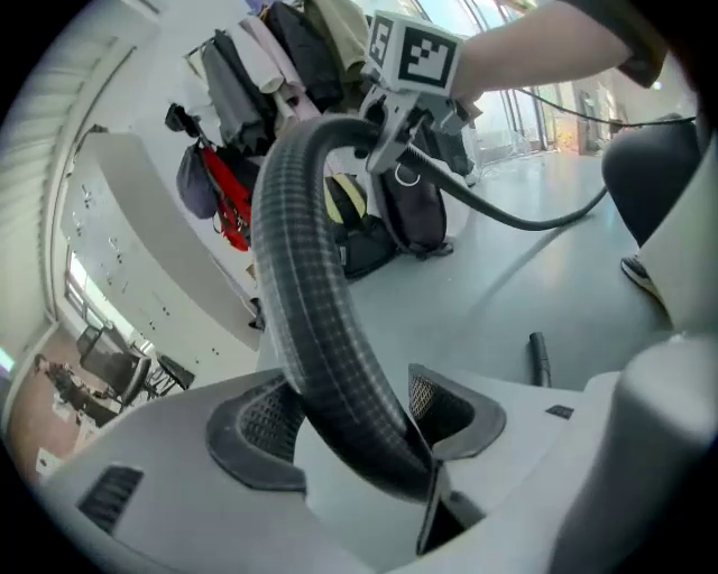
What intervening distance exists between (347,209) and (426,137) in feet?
2.44

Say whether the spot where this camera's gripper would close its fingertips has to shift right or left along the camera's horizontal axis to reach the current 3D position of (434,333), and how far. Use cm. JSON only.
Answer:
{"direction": "right", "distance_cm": 18.8}

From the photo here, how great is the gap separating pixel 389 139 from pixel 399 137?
1.2 centimetres

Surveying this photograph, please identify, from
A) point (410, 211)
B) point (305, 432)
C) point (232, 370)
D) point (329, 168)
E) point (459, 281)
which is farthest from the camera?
point (232, 370)

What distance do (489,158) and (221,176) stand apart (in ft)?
6.38

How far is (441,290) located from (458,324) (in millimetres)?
133

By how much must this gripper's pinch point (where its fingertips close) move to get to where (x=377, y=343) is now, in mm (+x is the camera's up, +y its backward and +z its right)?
(-112, -347, 44)

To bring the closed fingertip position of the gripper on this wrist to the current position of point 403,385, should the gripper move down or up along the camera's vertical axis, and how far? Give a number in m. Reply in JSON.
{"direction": "down", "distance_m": 0.175}

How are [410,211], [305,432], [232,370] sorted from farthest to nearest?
[232,370]
[410,211]
[305,432]

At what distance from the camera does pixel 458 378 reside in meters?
0.31

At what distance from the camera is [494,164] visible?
1.08m

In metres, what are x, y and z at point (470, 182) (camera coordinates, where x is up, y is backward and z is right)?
(0.765, -1.019, 0.832)

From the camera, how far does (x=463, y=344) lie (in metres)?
0.35

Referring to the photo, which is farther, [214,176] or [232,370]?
[232,370]

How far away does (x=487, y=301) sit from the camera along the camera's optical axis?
0.41 m

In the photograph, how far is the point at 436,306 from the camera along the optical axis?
0.47m

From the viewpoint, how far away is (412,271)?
620 mm

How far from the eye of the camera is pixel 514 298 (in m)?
0.37

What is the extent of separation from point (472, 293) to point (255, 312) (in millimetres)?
1325

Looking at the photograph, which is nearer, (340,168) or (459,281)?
(459,281)

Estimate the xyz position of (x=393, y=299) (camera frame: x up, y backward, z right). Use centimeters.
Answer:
(-5.1, -55.6, 11.4)

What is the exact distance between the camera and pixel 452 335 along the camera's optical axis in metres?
0.38

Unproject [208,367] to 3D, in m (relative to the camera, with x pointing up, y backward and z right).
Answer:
(-0.691, -1.054, -1.255)

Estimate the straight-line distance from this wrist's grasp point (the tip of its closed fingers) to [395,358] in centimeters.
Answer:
33.3

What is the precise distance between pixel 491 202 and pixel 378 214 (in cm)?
72.9

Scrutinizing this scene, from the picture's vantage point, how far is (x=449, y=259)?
1.927 feet

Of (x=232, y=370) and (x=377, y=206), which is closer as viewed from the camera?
(x=377, y=206)
